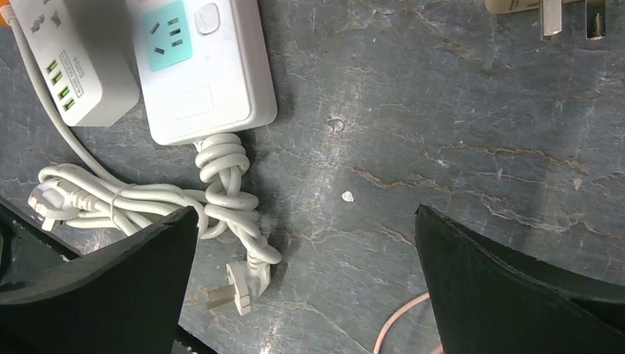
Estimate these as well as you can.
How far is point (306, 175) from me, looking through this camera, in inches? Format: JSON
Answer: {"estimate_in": 9.0}
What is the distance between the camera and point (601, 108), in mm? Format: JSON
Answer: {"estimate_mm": 166}
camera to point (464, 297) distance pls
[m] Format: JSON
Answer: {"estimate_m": 0.103}
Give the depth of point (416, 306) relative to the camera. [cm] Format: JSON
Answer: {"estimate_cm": 21.2}
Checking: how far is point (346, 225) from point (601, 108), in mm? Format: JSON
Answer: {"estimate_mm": 134}
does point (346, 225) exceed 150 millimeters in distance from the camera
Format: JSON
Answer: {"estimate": true}
